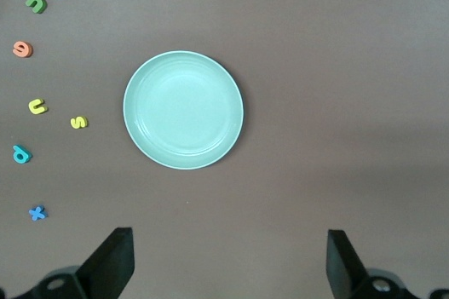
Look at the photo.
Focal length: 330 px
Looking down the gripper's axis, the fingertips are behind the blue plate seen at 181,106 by 0.41 meters.
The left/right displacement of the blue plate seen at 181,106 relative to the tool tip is 0.11 meters left.
